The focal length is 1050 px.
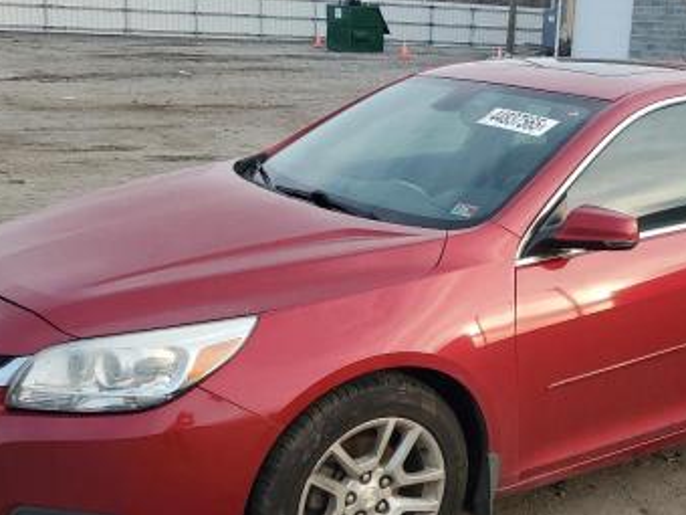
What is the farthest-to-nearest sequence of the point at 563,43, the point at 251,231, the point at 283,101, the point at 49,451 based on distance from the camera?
the point at 563,43, the point at 283,101, the point at 251,231, the point at 49,451

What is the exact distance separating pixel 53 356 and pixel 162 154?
10.1 meters

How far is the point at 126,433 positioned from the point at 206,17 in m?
44.3

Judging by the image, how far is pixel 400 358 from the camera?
2.99 meters

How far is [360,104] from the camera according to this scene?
4570 millimetres

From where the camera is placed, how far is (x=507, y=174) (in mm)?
3539

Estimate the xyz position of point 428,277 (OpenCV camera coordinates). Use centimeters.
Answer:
(26, 6, 312)

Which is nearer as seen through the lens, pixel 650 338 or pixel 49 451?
pixel 49 451

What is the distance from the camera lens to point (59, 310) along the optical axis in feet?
9.68

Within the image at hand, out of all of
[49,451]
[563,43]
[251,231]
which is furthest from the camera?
[563,43]

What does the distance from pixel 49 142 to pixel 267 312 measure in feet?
36.9

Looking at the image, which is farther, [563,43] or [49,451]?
[563,43]

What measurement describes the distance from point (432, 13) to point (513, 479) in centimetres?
4606

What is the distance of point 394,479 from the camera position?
311cm

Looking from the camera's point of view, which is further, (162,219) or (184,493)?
(162,219)

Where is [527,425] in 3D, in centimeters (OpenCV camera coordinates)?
(59, 54, 332)

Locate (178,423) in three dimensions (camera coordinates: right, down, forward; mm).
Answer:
(-424, 429, 2744)

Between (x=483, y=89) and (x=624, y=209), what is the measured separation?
0.84 meters

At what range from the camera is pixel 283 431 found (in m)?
2.85

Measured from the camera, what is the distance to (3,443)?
2810mm

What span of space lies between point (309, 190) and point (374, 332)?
1.03 m

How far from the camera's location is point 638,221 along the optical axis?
11.7 feet

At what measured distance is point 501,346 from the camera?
3190mm
